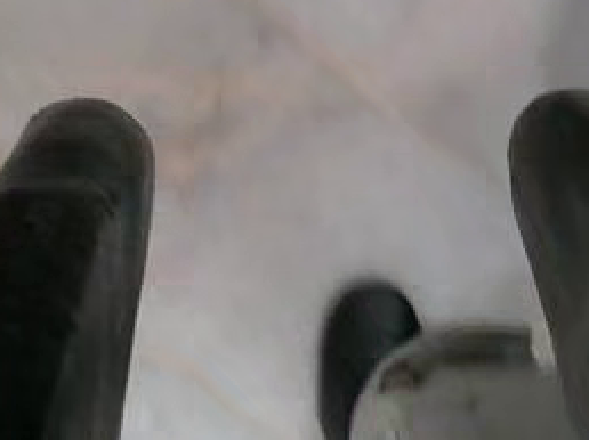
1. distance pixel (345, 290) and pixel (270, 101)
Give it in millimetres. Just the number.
134
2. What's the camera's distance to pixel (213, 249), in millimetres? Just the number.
612
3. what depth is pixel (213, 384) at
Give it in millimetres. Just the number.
616
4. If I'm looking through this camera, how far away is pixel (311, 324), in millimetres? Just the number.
617
